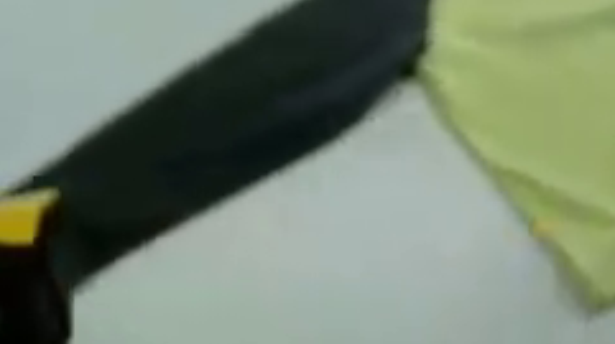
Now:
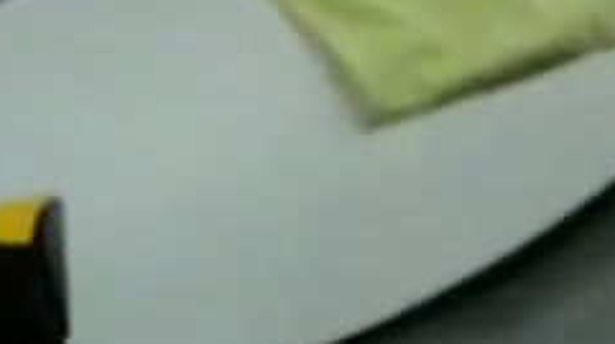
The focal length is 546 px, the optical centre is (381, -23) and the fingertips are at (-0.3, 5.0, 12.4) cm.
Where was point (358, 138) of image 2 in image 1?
[581, 324]
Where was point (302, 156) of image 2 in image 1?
[529, 338]
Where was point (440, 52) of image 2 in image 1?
out of view
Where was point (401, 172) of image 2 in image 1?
out of view
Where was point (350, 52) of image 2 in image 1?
[577, 250]
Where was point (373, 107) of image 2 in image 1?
[595, 297]
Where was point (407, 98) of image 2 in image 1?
out of view
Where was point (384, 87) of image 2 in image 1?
[605, 280]
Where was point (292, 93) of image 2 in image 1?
[524, 286]
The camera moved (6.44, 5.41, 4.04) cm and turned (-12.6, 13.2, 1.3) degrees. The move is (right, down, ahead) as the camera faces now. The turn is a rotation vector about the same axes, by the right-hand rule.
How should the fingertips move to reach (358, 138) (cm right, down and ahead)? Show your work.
Same point in image 1: (581, 324)
Lens distortion: too large to triangulate
Estimated depth ≈ 26.2 cm
Right of the camera ≈ -1.1 cm
Down from the camera ≈ 8.0 cm
From the fingertips = (right, down, depth) − fingertips = (-1.1, 8.0, 26.2) − (-0.3, 5.0, 12.4) = (-0.8, 3.0, 13.8) cm
Between the fingers? no
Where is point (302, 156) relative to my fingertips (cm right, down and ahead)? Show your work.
Same point in image 1: (529, 338)
Lens distortion: too large to triangulate
Estimated depth ≈ 25.0 cm
Right of the camera ≈ -3.8 cm
Down from the camera ≈ 8.6 cm
From the fingertips = (right, down, depth) − fingertips = (-3.8, 8.6, 25.0) − (-0.3, 5.0, 12.4) = (-3.5, 3.6, 12.6) cm
Between the fingers? no
